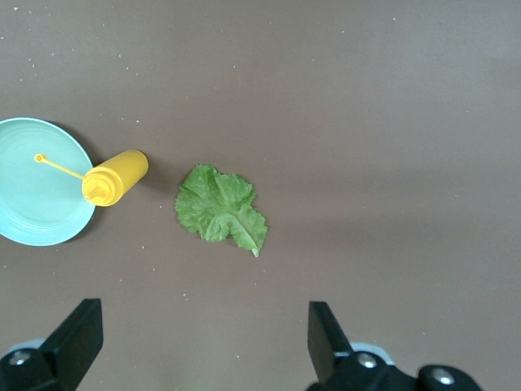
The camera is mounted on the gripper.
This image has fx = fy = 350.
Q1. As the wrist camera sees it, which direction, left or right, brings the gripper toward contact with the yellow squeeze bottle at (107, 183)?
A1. left

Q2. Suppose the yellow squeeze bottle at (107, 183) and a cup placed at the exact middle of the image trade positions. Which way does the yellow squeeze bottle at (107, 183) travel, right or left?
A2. right

